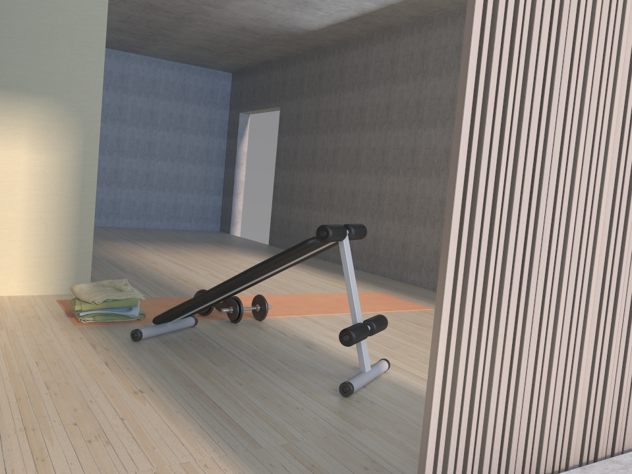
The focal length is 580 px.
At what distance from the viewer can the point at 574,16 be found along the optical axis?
1.31 meters

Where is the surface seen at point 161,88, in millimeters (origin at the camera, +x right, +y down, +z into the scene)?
(-2529, -2423, 9550)

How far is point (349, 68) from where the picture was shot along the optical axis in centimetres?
715

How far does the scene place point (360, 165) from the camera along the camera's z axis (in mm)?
6889

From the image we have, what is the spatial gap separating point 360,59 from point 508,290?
6085 millimetres

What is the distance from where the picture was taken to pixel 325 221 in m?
7.49

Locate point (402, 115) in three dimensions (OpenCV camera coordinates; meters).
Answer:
(0.94, -1.31, 6.27)

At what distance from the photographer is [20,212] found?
13.0ft

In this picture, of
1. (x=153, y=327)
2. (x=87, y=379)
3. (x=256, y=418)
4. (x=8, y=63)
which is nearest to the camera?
(x=256, y=418)

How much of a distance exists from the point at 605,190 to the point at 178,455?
1512mm

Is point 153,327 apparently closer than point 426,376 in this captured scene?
No

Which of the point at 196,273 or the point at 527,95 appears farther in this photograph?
the point at 196,273

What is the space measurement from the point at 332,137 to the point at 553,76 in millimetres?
6179

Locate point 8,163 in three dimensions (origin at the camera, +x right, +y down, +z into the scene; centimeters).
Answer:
(-203, -48, 388)

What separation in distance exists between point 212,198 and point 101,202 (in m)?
1.85

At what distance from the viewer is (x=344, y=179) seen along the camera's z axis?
7.16 m

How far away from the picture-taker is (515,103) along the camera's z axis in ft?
4.10

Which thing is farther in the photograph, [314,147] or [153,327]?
[314,147]

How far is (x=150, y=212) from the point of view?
9.70 meters

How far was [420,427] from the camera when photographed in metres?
2.33

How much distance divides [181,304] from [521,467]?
208cm

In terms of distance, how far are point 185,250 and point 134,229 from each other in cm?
253

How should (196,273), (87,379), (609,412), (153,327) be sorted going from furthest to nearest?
(196,273), (153,327), (87,379), (609,412)
